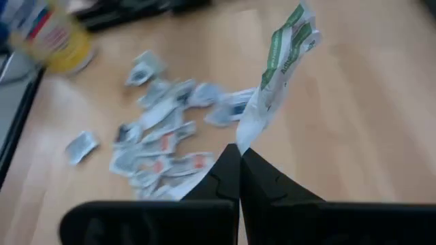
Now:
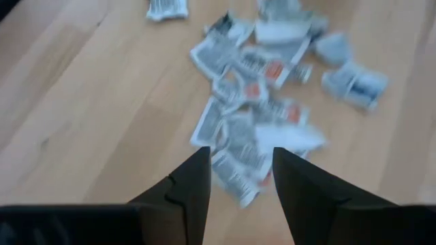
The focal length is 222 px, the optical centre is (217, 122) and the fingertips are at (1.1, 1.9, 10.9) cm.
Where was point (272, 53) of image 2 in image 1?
[161, 129]
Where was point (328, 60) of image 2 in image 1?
[203, 104]
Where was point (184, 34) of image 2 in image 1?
[101, 158]
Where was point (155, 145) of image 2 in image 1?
out of view
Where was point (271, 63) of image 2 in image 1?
[163, 137]
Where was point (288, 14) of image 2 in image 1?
[161, 96]
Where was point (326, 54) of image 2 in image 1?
[199, 102]
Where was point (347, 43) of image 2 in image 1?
[213, 84]
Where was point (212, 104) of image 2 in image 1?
[138, 195]
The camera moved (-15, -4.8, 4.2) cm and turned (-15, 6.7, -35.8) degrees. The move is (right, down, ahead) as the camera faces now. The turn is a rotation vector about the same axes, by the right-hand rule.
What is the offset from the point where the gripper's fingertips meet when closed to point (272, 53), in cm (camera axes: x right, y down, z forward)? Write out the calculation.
Match in image 1: (161, 129)
Lens distortion: small
Corrected for the turn = (161, 129) rotated by (15, -6.7, 35.8) degrees = (156, 27)
Disparity in x = 156 - 272 = -116 px
Pixels from centre = 156 - 217 = -61 px
Depth = (focal length * move right - pixels from centre * move ahead) / disparity = (222 * (-15) - (-61) * 4.2) / (-116) = (-3330 - (-256.2)) / (-116) = -3073.8 / (-116) = 26.5 cm
Right of the camera = (x - centre x) * depth / focal length = (272 - 217) * 26.5 / 222 = 6.6 cm
Down from the camera = (y - centre y) * depth / focal length = (53 - 122) * 26.5 / 222 = -8.2 cm
Offset = (right, down, depth) - fingertips = (6.6, -8.2, 26.5) - (1.1, 1.9, 10.9) = (5.5, -10.1, 15.6) cm
Between the fingers? no
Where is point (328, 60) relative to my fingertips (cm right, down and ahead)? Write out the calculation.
Match in image 1: (203, 104)
Lens distortion: small
Corrected for the turn = (203, 104) rotated by (15, -6.7, 35.8) degrees = (209, 33)
Disparity in x = 209 - 328 = -119 px
Pixels from centre = 209 - 217 = -8 px
Depth = (focal length * move right - pixels from centre * move ahead) / disparity = (222 * (-15) - (-8) * 4.2) / (-119) = (-3330 - (-33.6)) / (-119) = -3296.4 / (-119) = 27.7 cm
Right of the camera ≈ 14.0 cm
Down from the camera ≈ -7.9 cm
Offset = (right, down, depth) - fingertips = (14.0, -7.9, 27.7) - (1.1, 1.9, 10.9) = (12.9, -9.8, 16.8) cm
Between the fingers? no
